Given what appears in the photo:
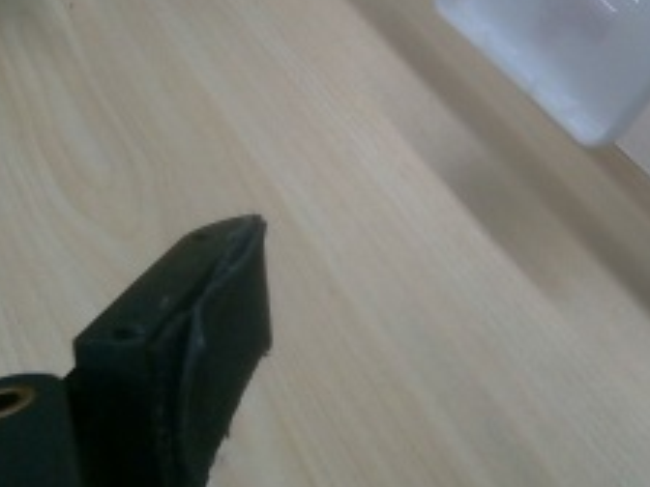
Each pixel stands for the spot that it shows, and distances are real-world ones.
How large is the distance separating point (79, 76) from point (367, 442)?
0.592 ft

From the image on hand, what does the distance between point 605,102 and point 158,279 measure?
0.116 metres

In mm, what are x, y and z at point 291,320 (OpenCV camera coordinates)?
(-9, 24, 202)

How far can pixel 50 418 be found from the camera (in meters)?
0.067

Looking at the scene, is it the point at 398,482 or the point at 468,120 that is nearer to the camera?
the point at 398,482

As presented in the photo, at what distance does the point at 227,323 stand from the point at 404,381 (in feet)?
0.369

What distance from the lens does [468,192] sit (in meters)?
0.208

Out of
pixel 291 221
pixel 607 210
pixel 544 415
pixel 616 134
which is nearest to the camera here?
pixel 616 134

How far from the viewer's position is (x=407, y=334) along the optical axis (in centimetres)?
19.2

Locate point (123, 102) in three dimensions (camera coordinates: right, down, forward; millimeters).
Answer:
(-75, -54, 252)

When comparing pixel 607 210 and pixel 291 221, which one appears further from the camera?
pixel 291 221

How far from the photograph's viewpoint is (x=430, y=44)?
238mm

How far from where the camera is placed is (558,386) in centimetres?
17.6

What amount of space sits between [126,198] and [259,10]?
3.71 inches

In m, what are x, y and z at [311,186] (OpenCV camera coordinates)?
(-0.004, -0.020, 0.221)

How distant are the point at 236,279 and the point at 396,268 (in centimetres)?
12.1

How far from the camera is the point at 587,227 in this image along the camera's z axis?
0.639 feet

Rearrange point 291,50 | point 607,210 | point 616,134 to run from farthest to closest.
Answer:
point 291,50, point 607,210, point 616,134

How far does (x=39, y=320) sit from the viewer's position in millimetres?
220

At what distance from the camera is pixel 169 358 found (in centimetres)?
7.1

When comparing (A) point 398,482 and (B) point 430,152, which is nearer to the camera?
(A) point 398,482

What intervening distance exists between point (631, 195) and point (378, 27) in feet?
0.386

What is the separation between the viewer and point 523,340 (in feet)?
0.605
